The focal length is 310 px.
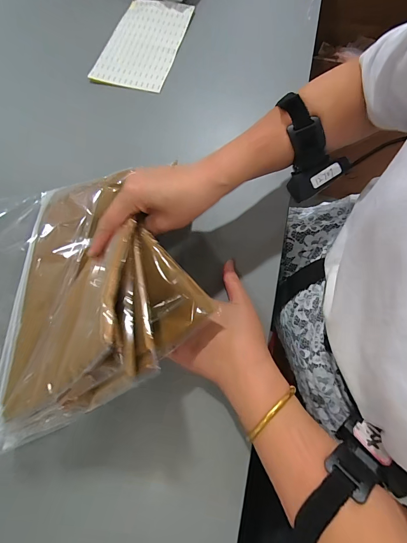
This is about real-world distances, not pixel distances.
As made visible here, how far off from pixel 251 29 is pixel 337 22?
405 millimetres

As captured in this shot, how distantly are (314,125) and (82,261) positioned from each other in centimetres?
29.3

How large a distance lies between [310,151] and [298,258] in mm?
160

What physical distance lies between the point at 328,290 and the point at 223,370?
135 millimetres

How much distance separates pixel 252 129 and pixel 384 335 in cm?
23.0

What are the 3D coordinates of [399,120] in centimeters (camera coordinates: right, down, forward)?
(20.0, -15.2, 27.4)

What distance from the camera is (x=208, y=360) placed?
349 mm

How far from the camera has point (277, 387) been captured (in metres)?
0.320

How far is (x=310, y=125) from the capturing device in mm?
291

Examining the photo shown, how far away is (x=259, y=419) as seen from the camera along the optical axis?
1.025 ft

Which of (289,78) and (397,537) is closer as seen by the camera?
(397,537)

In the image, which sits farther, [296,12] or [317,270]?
[296,12]

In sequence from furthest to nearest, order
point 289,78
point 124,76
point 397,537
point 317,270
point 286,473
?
point 289,78
point 124,76
point 317,270
point 286,473
point 397,537

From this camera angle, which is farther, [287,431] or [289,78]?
[289,78]

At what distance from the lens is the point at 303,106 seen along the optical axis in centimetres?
28.9

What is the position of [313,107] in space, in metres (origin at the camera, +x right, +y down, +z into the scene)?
(0.115, -0.171, 0.289)

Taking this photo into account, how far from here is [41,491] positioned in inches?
17.82

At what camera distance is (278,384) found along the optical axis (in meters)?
0.322

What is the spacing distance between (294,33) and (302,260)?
63.4cm

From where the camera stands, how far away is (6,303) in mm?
437

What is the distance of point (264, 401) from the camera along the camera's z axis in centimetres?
31.5

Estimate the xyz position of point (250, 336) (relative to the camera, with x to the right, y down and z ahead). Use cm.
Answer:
(5.4, 6.7, 35.0)

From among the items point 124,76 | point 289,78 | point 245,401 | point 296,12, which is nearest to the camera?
point 245,401
